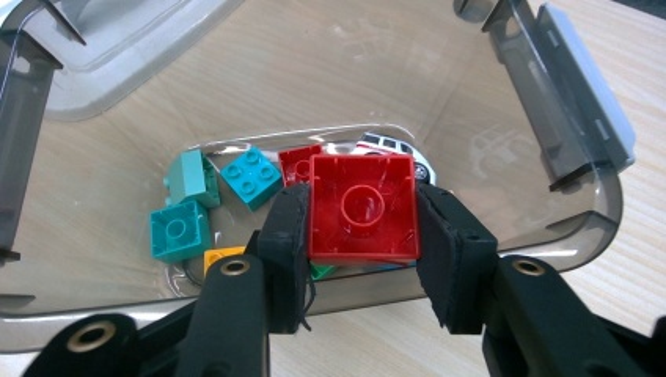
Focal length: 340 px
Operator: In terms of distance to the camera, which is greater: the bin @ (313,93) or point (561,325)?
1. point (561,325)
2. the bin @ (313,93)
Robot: 2
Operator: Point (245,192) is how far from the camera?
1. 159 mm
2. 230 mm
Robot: 2
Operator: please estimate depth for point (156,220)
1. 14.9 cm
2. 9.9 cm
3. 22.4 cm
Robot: 3
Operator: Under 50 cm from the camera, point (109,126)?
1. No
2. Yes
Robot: 2
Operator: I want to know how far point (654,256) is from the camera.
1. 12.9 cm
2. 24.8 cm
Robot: 2
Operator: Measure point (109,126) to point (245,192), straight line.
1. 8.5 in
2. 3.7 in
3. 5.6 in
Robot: 3
